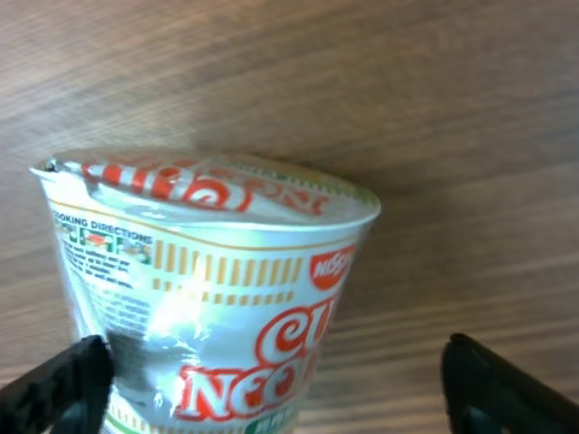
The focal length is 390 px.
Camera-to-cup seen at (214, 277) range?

8.7 cm or so.

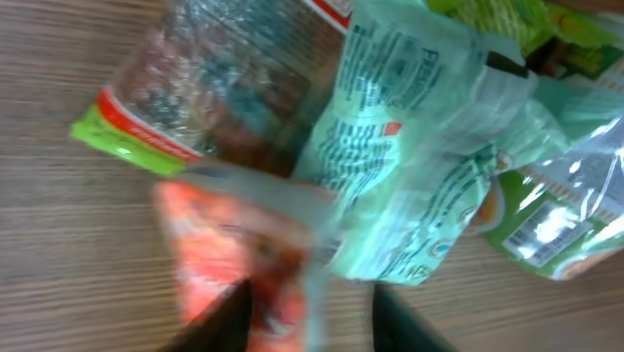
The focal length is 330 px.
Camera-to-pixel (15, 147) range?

12.9 cm or so.

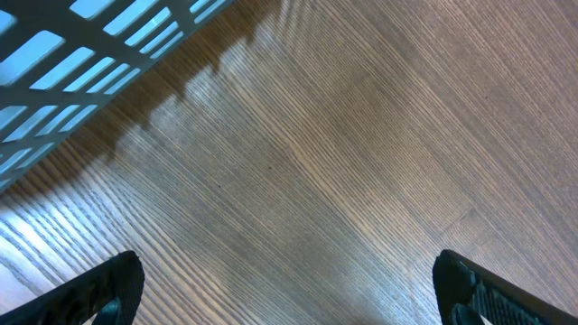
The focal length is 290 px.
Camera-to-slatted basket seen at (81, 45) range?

12.5 cm or so.

